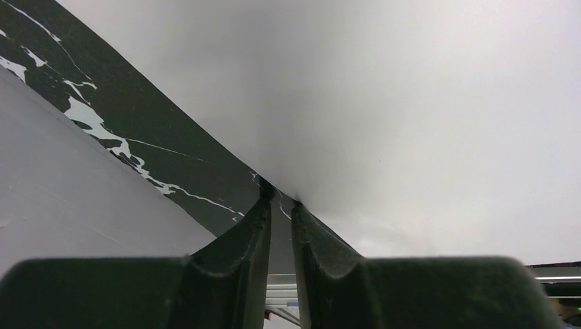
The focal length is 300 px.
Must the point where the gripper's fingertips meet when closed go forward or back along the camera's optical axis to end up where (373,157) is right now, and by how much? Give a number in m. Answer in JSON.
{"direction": "back", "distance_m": 0.038}

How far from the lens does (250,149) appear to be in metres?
0.11

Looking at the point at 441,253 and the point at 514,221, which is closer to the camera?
the point at 514,221

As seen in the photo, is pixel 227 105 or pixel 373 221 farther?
pixel 373 221

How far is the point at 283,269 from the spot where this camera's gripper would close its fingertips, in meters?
0.10

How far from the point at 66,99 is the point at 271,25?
0.08 meters

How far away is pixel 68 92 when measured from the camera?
0.329ft

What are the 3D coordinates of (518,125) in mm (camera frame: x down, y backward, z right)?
(-13, -92, 74)

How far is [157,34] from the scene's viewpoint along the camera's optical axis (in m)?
0.08

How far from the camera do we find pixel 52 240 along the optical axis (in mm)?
158

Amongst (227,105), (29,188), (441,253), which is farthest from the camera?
(441,253)

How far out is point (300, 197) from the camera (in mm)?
139

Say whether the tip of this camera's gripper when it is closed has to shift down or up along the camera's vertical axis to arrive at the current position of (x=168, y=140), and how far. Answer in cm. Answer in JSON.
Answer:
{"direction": "up", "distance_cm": 2.8}

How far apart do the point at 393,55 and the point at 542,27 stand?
33 millimetres

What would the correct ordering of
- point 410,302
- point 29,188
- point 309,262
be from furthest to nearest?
point 29,188, point 309,262, point 410,302

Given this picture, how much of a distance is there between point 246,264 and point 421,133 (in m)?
0.07

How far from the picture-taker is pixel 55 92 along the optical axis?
101mm

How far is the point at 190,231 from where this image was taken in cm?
20.3

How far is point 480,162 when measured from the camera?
107mm

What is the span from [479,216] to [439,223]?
0.69 inches

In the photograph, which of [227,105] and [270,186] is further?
[270,186]

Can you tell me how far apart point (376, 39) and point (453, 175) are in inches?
2.68

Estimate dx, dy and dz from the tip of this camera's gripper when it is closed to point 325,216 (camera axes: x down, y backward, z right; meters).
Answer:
(0.007, -0.002, 0.023)

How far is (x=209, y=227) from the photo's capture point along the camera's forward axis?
0.18 metres

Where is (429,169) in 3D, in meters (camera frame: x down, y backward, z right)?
(0.001, -0.113, 0.056)

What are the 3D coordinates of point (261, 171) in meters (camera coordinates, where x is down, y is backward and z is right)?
(0.002, -0.125, -0.010)

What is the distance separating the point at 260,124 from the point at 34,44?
2.77 inches
